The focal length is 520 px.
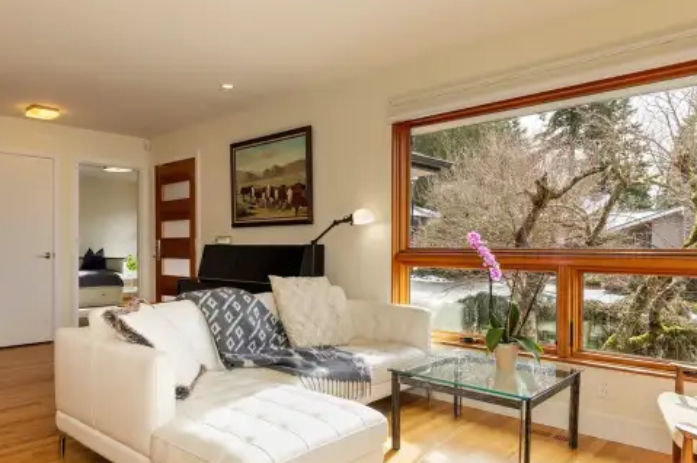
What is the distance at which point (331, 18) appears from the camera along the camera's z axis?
10.2 ft

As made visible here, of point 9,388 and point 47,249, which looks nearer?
point 9,388

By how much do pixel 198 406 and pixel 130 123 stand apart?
14.4ft

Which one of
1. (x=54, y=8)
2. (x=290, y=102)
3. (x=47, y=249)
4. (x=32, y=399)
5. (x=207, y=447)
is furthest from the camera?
(x=47, y=249)

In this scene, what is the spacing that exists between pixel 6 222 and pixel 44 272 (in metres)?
0.67

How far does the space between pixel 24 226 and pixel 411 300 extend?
4.24 metres

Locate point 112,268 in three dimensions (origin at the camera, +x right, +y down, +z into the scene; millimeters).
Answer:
(-4277, 672, 9057)

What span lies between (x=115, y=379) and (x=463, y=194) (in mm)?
2603

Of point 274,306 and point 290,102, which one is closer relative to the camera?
point 274,306

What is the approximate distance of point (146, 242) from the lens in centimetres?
631

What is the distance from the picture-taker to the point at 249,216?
5048 millimetres

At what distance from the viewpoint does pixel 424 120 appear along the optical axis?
3.87 m

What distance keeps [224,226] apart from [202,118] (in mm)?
1174

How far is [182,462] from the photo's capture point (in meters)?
1.76

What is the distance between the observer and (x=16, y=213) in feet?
17.3

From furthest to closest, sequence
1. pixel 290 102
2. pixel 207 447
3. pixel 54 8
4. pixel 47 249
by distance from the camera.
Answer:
pixel 47 249 > pixel 290 102 > pixel 54 8 > pixel 207 447

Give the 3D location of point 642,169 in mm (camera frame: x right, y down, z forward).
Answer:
(1664, -349, 3077)

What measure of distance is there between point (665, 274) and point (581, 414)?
919 millimetres

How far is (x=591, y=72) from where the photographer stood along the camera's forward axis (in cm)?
304

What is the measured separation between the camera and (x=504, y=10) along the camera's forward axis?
3076 millimetres

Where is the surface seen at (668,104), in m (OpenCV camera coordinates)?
(1.75, -0.70, 2.99)

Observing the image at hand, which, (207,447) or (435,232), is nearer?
(207,447)

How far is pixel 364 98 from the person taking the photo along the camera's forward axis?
163 inches
